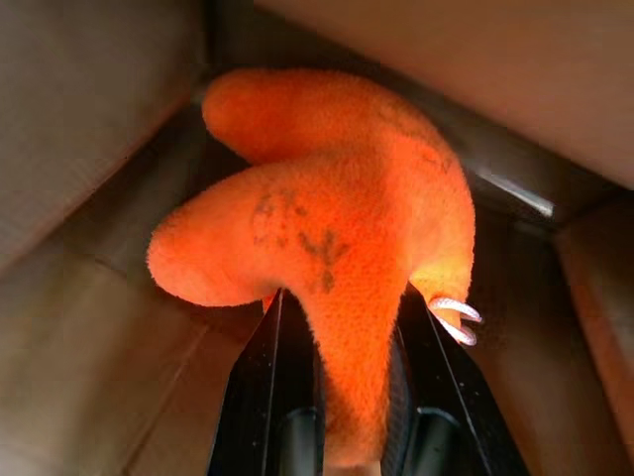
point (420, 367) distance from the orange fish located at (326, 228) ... 1 in
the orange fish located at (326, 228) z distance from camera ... 3 in
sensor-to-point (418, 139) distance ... 4 in
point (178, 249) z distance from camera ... 4 in
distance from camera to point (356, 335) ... 3 in
